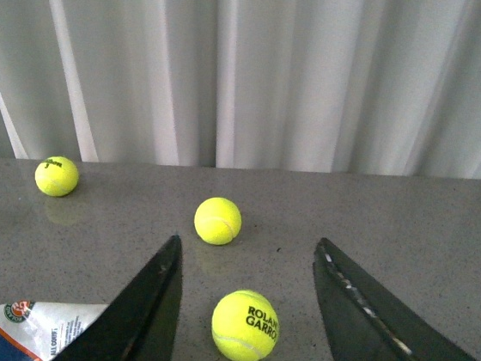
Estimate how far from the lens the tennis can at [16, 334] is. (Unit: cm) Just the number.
30.5
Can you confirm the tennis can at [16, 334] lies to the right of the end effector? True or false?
False
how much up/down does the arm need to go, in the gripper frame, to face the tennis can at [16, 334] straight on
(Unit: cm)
21.2 down
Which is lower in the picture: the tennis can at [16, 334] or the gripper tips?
The tennis can at [16, 334]
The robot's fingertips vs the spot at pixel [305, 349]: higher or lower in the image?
Higher
